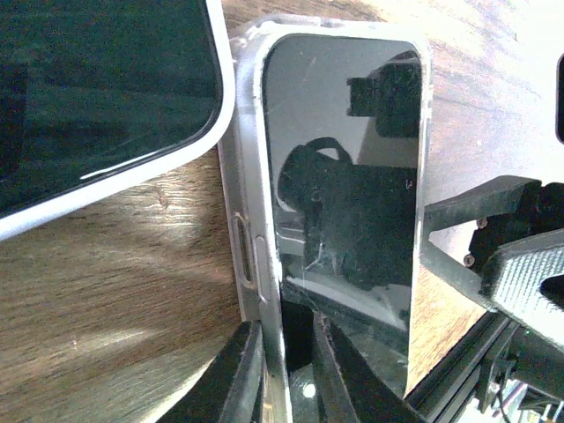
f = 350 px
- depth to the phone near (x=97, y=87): 53 millimeters.
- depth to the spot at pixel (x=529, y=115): 287 millimeters.
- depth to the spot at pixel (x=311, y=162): 82 millimeters.
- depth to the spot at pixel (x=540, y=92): 297 millimeters.
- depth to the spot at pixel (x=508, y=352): 378 millimeters.
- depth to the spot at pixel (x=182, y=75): 63 millimeters.
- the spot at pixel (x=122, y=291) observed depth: 74 millimeters.
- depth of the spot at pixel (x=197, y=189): 81 millimeters.
